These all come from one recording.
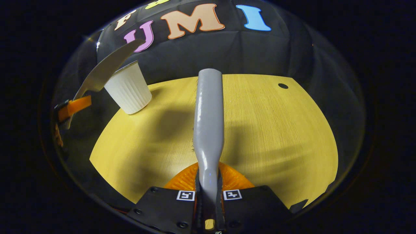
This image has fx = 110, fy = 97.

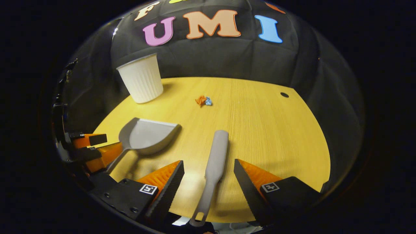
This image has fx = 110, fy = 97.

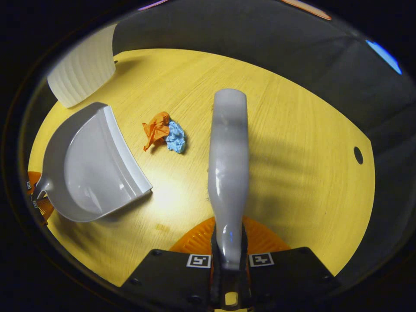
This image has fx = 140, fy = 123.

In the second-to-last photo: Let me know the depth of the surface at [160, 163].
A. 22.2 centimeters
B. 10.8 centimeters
A
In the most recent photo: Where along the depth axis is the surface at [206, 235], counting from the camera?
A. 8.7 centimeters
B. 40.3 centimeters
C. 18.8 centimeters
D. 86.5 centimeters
A
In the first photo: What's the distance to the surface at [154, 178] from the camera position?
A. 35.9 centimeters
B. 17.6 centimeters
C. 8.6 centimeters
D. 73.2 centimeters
B
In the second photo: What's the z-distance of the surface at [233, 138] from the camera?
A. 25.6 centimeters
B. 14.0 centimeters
A
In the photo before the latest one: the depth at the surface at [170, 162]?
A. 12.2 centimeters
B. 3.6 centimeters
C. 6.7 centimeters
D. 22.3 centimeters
D
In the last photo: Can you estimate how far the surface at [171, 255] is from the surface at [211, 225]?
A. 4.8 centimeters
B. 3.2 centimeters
A
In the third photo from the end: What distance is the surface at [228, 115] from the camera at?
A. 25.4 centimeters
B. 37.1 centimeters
A
